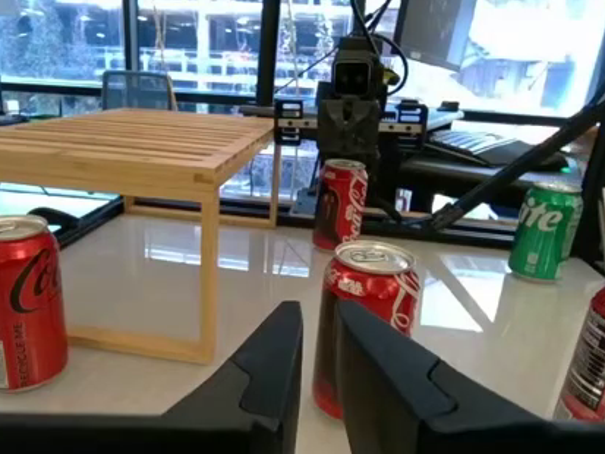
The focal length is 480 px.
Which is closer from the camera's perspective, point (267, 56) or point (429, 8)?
point (429, 8)

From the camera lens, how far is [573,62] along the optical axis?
129.83 inches

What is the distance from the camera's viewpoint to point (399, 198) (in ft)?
3.568

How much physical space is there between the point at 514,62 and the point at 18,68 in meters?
3.331

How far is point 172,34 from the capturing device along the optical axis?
313.6 centimetres

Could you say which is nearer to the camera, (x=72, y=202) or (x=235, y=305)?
(x=235, y=305)

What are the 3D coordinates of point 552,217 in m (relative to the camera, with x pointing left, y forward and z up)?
(-0.301, 0.596, 0.011)

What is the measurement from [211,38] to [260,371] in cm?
339.9

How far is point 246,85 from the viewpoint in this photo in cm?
326.1

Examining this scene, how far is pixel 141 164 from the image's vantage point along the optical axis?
340 mm

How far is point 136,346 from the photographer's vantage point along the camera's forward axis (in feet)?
1.293

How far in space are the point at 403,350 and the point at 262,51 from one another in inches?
48.39

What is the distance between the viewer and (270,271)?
23.32 inches

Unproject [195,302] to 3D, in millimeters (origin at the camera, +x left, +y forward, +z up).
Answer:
(115, 498, -81)

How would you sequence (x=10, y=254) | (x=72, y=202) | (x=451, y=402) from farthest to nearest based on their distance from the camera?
(x=72, y=202)
(x=10, y=254)
(x=451, y=402)

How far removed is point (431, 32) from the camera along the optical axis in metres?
1.131

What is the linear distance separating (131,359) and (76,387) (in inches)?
1.99

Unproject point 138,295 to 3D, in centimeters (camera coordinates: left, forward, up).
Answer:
(17.8, 50.0, -7.4)

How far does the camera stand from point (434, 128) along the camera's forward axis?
1202 mm

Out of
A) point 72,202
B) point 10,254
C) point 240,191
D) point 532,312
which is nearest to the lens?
point 10,254

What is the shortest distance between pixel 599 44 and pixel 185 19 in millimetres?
2712

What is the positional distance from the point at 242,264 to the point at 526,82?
10.864 feet

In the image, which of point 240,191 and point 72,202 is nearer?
point 72,202
